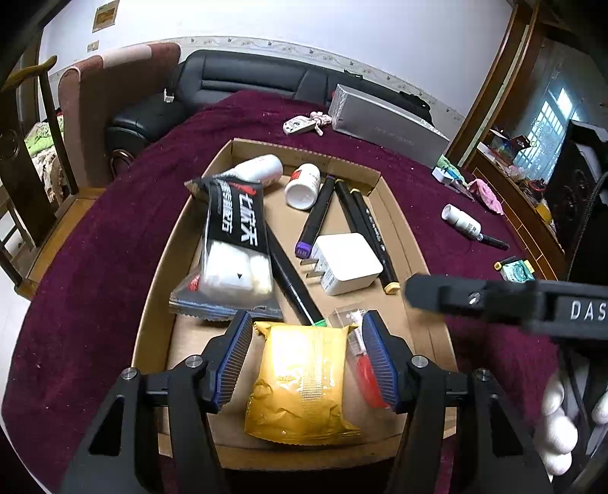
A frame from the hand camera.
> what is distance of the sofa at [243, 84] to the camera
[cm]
107.9 cm.
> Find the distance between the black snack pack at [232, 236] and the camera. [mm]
135 mm.
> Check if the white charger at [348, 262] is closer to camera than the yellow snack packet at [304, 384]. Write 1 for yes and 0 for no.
0
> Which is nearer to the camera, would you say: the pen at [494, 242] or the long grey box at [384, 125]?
The pen.
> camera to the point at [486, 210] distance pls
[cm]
49.9 cm.
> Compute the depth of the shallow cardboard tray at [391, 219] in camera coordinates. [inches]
9.9 in.
